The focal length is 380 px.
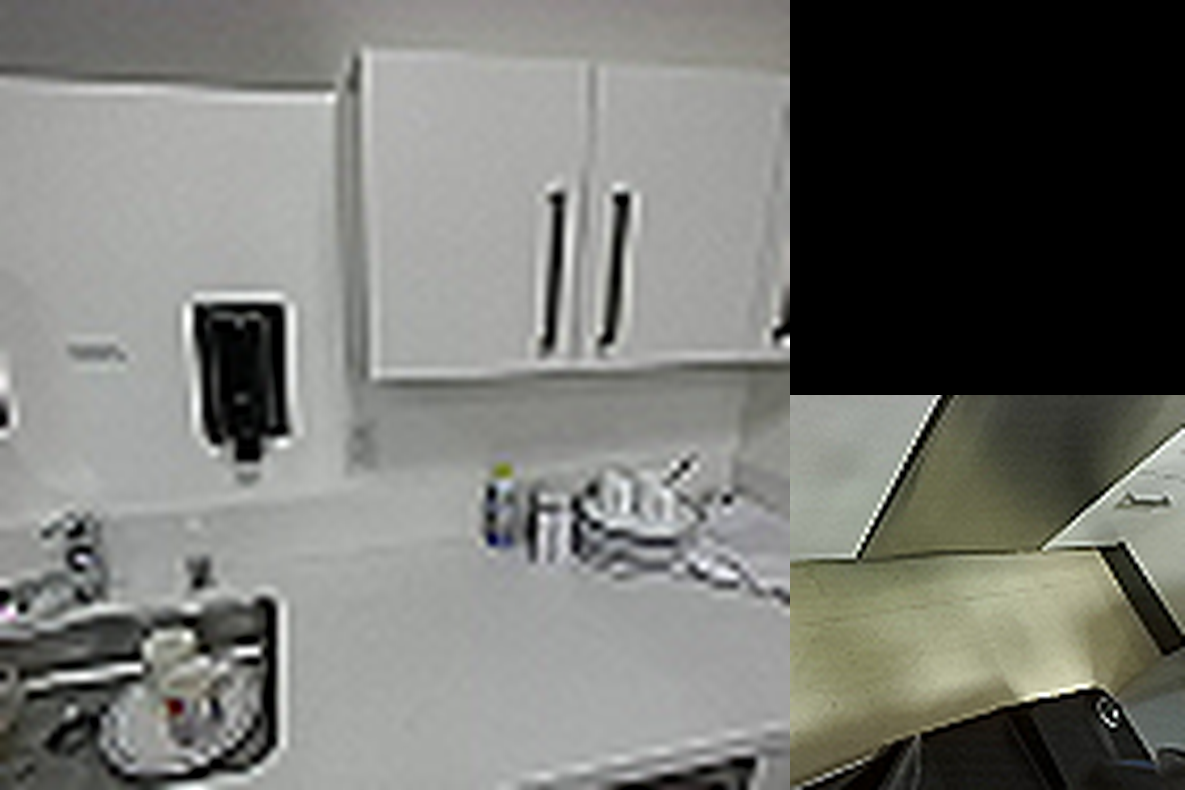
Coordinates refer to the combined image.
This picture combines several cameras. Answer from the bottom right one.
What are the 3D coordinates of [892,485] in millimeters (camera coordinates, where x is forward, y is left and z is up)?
(679, 169, 192)

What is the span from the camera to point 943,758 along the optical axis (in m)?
0.57

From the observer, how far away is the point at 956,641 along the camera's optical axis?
3.293 ft

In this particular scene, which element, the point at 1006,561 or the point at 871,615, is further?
the point at 1006,561

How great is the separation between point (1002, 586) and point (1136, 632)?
2.085ft

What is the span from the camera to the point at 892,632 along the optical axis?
0.91m

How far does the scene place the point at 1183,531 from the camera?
1.43 metres

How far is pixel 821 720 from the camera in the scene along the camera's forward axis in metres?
0.74

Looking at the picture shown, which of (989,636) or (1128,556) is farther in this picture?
(1128,556)

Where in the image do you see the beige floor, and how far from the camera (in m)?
[834,657], 0.809 m

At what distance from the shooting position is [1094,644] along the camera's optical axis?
132.2cm

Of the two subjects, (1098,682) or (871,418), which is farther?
(1098,682)

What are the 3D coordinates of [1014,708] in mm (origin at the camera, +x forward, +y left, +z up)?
(687, -49, -208)

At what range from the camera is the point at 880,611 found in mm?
923

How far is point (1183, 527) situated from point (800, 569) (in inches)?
50.73

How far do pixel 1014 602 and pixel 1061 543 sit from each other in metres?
0.29

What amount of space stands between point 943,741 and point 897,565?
55.7cm

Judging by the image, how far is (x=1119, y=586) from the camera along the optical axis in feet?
5.35
